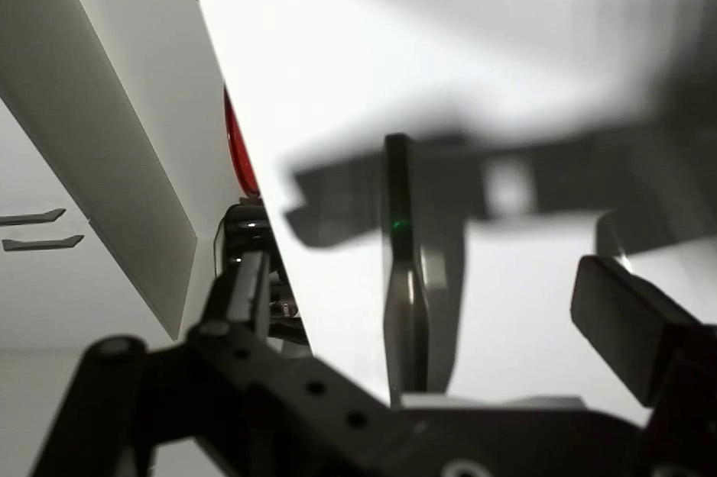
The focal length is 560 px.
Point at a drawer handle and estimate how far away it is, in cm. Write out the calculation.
Location: (55, 243)
Endpoints: (2, 245), (80, 241)
Size in pixels = sqrt((80 - 2)**2 + (245 - 241)**2) = 78 px
Physical size ~ 15.5 cm
Distance from the camera = focal length * physical size / size in pixels = 560 * 15.5 / 78 = 111.3 cm
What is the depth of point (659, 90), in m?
0.132
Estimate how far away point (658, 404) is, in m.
0.089
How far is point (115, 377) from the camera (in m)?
0.098
